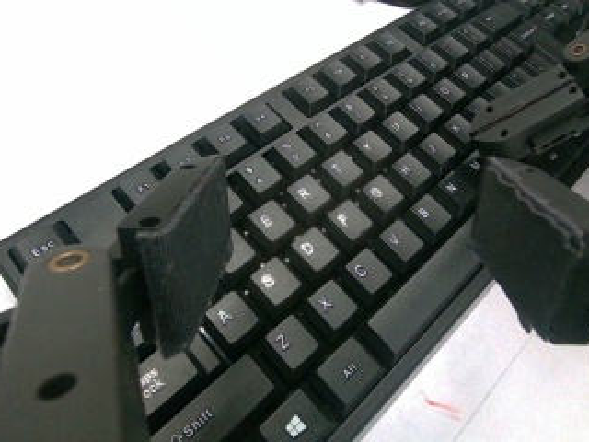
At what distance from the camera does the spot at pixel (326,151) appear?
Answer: 17.0 cm
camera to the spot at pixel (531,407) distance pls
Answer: 14.3 cm
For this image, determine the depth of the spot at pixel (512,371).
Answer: 14.9 cm
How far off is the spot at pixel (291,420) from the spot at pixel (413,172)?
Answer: 10.6 cm
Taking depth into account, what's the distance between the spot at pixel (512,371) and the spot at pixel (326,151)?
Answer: 11.5 cm
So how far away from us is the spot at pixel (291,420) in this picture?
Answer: 12.1 cm
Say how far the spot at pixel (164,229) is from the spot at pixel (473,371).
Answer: 13.0 cm
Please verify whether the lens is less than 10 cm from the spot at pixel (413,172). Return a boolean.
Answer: false
